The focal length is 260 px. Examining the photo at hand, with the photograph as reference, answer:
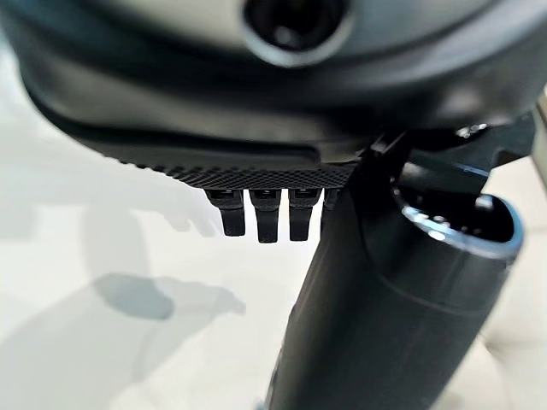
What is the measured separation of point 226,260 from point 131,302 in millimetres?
91

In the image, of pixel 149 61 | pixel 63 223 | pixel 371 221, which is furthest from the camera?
pixel 63 223

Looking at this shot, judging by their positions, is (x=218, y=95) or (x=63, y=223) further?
(x=63, y=223)

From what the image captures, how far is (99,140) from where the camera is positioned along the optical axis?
0.063 m

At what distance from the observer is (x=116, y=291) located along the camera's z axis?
0.669 ft

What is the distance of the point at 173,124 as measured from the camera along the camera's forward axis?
61mm

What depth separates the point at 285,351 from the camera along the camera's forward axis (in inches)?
4.34

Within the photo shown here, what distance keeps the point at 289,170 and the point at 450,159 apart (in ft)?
0.140

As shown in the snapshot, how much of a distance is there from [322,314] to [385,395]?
0.028 meters

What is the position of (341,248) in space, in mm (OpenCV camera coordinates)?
(17, 10, 81)

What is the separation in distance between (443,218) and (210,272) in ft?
0.757

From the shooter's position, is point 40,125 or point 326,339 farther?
point 40,125

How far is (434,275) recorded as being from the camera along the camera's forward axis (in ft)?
0.201

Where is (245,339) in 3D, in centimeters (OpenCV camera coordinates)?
(-4.2, 13.0, 27.0)

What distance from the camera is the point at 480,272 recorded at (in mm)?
59

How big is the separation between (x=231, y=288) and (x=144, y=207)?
11.4 centimetres

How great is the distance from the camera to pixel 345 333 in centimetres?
8.0

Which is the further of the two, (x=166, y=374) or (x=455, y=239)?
(x=166, y=374)

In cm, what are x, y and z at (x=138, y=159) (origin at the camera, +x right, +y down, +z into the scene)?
(-4.1, -1.5, 7.2)

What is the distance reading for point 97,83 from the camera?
0.169 feet

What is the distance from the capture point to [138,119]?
0.195 feet

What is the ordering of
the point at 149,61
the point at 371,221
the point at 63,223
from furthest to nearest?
1. the point at 63,223
2. the point at 371,221
3. the point at 149,61

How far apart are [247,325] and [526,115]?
27.2 cm
